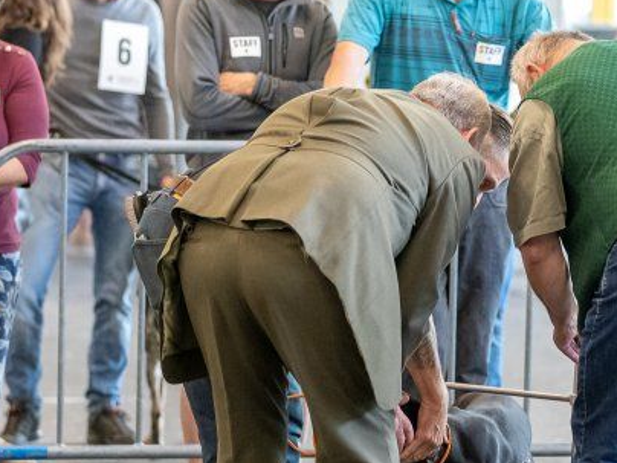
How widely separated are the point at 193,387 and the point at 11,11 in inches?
190

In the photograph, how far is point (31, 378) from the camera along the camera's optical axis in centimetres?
1740

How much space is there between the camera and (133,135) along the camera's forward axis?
18422 millimetres

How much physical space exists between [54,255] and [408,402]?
440 cm

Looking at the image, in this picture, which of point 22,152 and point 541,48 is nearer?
point 541,48

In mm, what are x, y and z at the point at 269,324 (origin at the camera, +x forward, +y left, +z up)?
(10444, 88, -210)

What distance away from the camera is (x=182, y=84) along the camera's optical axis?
51.5 feet

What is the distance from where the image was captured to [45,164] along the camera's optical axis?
58.7 feet

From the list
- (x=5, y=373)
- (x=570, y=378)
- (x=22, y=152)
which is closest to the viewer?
(x=22, y=152)

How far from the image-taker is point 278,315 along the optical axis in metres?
10.4

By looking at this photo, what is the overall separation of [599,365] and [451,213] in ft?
2.93

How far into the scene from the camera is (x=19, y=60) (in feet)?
46.1

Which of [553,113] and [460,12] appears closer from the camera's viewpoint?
[553,113]

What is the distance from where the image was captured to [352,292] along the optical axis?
397 inches

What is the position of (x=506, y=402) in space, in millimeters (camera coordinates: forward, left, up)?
(12113, -517, -447)

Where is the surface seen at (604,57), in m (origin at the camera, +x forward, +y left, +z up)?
(11.08, -0.71, 0.42)

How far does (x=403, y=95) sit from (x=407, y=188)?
21.0 inches

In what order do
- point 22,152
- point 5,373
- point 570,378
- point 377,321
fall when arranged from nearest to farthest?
point 377,321 < point 22,152 < point 5,373 < point 570,378

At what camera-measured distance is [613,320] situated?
36.3ft

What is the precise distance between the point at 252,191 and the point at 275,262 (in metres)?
0.19

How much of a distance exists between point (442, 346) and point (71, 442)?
3.99 meters

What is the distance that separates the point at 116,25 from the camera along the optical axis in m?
18.0

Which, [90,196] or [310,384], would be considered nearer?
[310,384]
